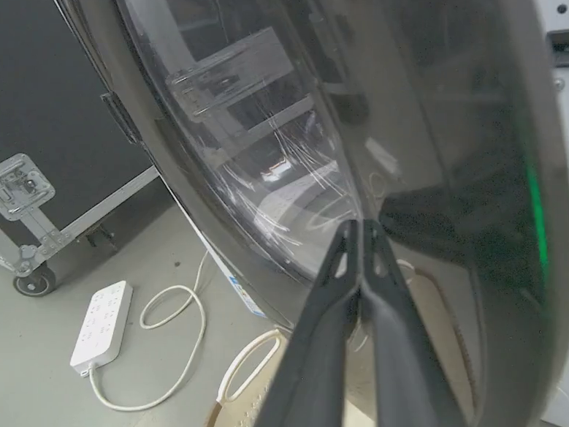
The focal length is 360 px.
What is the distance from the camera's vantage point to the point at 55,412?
782 mm

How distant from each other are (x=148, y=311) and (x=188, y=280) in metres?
0.111

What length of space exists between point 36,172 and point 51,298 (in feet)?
1.253

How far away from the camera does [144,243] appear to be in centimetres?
122.1

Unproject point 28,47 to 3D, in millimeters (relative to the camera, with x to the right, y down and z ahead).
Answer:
(-614, -400, 955)

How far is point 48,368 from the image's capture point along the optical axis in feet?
2.960

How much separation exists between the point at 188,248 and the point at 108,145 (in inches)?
14.64

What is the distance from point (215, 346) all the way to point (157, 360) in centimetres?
13.0

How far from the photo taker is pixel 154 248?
117.4 cm

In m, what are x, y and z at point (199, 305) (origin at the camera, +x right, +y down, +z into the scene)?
(-0.192, 0.211, 0.870)

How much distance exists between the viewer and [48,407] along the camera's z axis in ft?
2.624

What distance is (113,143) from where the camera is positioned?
113.4 centimetres

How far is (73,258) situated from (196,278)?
1.889ft

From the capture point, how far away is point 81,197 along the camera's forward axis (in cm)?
108.8

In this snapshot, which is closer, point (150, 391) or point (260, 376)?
point (260, 376)

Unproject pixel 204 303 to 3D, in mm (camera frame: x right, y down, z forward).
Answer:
(-180, 209, 877)

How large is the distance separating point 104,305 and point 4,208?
32.6 centimetres

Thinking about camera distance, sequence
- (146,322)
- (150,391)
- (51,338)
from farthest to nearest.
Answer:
(51,338)
(146,322)
(150,391)

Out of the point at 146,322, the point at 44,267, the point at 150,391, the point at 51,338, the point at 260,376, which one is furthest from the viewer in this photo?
the point at 44,267

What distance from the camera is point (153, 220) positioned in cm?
133.6

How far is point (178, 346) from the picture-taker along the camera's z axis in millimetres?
801

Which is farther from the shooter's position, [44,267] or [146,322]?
[44,267]

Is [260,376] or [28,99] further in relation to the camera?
[28,99]
